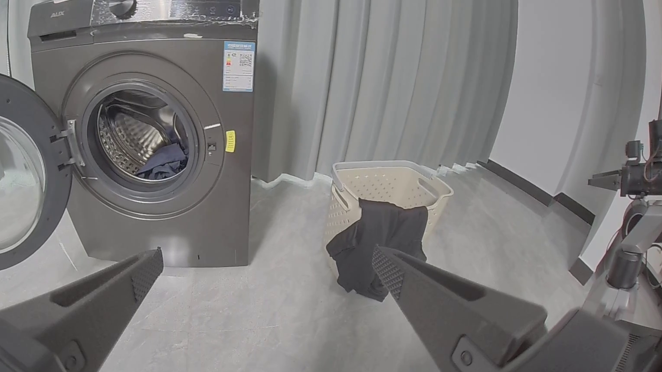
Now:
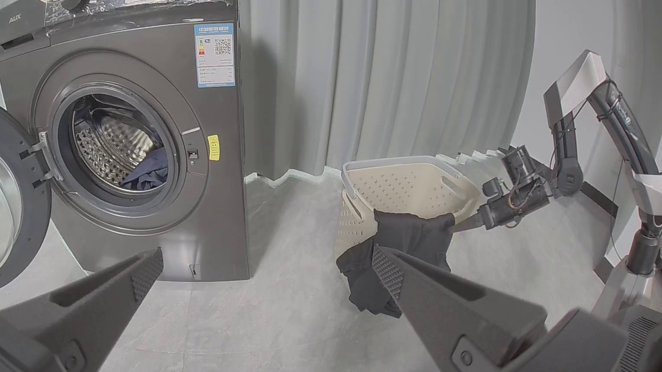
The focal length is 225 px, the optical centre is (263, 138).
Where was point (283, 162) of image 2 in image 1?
[277, 165]
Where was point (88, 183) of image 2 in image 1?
[107, 170]
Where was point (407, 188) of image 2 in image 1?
[388, 189]
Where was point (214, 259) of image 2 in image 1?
[217, 246]
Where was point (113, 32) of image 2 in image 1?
[155, 39]
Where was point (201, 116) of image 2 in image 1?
[222, 114]
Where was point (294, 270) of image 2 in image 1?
[287, 259]
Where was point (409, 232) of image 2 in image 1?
[388, 217]
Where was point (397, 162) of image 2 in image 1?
[379, 165]
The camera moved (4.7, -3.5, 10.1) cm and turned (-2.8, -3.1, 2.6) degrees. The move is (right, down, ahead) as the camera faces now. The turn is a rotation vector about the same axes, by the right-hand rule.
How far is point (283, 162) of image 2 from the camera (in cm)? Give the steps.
Match in image 1: (277, 165)
Lens distortion: small
With the camera's turn undone = (277, 165) rotated by (2.8, 3.1, -2.6) degrees = (290, 153)
Parallax in y = 153 − 162 = -9 px, too small to triangulate
Depth by eye ≈ 113.4 cm
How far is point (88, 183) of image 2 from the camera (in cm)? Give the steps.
Match in image 1: (107, 170)
Lens distortion: too large to triangulate
Depth by eye ≈ 48.9 cm
